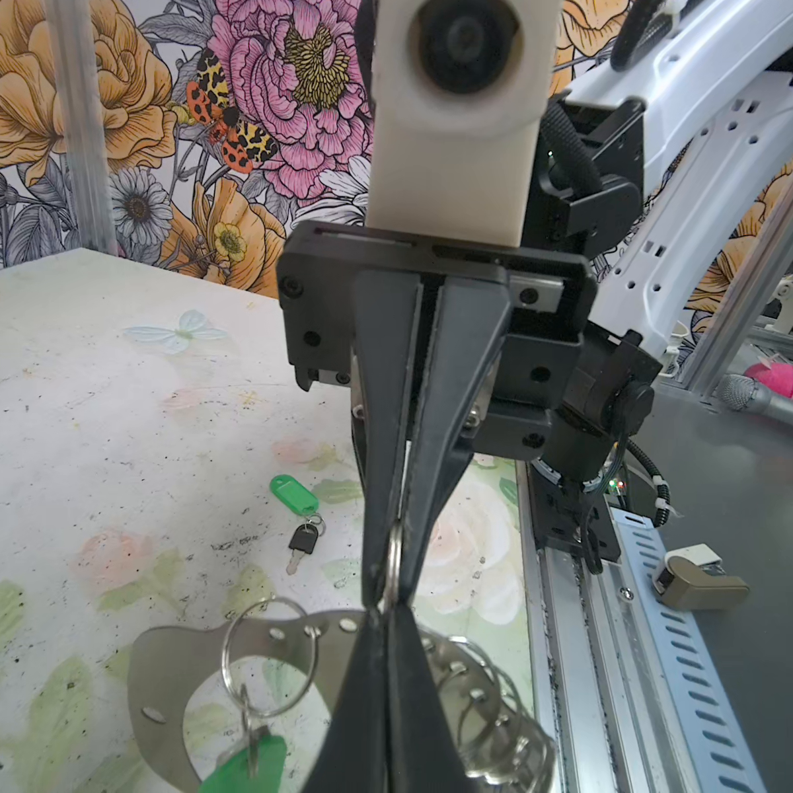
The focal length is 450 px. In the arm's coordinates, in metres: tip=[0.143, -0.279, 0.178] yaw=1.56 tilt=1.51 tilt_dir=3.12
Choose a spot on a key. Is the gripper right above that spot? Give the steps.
Key: pixel (306, 535)
Where the gripper would land: (392, 635)
Offset right in the picture ≈ -0.030 m
Offset up in the picture ≈ 0.178 m
Picture right, in the arm's axes = (cos(yaw), sin(yaw)) = (cos(1.56), sin(1.56)) = (0.011, 1.000)
Picture up, in the arm's axes = (-sin(yaw), cos(yaw)) = (-1.000, 0.011)
Move = offset right · picture right + offset up · picture up = -0.030 · (0.011, 1.000) + 0.178 · (-1.000, 0.011) = (-0.178, -0.028) m
New position = tip + move = (0.143, -0.279) + (-0.178, -0.028) = (-0.035, -0.307) m
Length of the move = √((-0.178)² + (-0.028)²) = 0.180 m
Lined up (within 0.02 m)? 0.180 ≥ 0.02, so no
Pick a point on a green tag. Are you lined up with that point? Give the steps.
Green tag: pixel (293, 493)
Where the gripper would land: (392, 635)
Offset right in the picture ≈ -0.046 m
Offset up in the picture ≈ 0.219 m
Picture right, in the arm's axes = (cos(yaw), sin(yaw)) = (cos(1.56), sin(1.56)) = (0.011, 1.000)
Picture up, in the arm's axes = (-sin(yaw), cos(yaw)) = (-1.000, 0.011)
Move = offset right · picture right + offset up · picture up = -0.046 · (0.011, 1.000) + 0.219 · (-1.000, 0.011) = (-0.220, -0.044) m
New position = tip + move = (0.143, -0.279) + (-0.220, -0.044) = (-0.077, -0.323) m
Length of the move = √((-0.220)² + (-0.044)²) = 0.224 m
Lined up (within 0.02 m)? 0.224 ≥ 0.02, so no
